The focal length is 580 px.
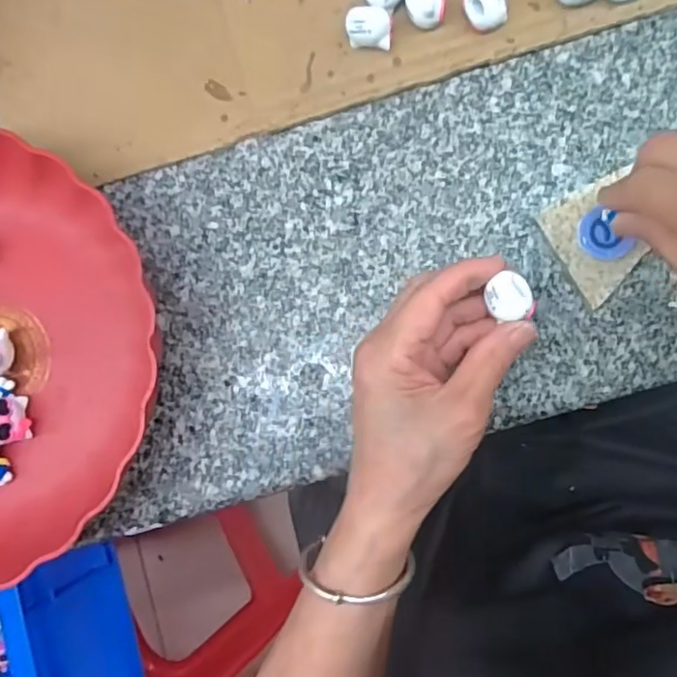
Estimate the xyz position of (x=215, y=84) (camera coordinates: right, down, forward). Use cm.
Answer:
(-7.2, -15.2, 35.7)

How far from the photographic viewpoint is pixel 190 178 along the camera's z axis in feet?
1.20

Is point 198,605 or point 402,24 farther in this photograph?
point 198,605

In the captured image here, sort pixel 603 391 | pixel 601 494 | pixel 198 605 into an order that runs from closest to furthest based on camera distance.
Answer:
1. pixel 603 391
2. pixel 601 494
3. pixel 198 605

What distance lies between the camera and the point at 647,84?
0.32 metres

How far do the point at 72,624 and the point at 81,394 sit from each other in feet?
0.95

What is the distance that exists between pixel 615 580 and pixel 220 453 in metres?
0.23

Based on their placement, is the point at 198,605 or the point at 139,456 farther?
the point at 198,605

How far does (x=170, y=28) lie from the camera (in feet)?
1.19

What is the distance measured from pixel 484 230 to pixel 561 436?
17.3 centimetres

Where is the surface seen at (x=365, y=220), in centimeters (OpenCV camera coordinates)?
(1.7, -7.1, 34.4)

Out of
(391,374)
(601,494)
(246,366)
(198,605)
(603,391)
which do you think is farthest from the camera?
(198,605)

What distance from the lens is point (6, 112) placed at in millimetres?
378

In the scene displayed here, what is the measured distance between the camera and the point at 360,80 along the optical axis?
0.34m

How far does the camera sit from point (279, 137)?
0.35 metres

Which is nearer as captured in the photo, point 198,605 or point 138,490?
point 138,490

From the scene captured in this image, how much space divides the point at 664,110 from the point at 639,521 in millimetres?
278

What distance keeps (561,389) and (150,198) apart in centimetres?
27.0

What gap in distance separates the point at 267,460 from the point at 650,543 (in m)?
0.22

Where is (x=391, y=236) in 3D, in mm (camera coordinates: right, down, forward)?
(33, -61, 341)

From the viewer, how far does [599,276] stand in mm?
309

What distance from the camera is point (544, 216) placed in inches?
12.46

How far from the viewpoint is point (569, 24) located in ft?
1.04
